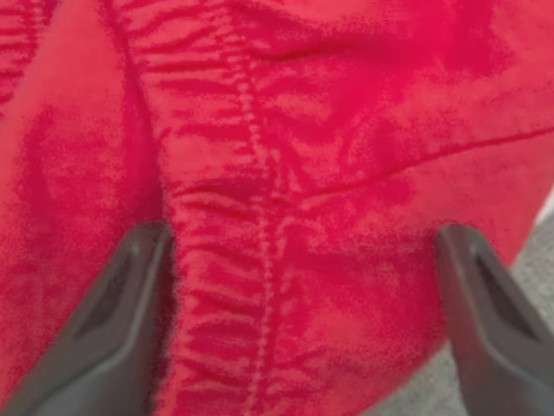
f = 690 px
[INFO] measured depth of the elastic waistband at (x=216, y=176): 10.1 centimetres
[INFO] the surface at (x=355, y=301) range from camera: 10.5 centimetres
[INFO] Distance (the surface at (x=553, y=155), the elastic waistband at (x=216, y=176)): 5.7 centimetres
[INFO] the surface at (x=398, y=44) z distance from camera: 10.9 centimetres
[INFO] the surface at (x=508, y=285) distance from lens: 8.8 centimetres
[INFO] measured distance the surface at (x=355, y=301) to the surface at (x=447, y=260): 1.7 centimetres
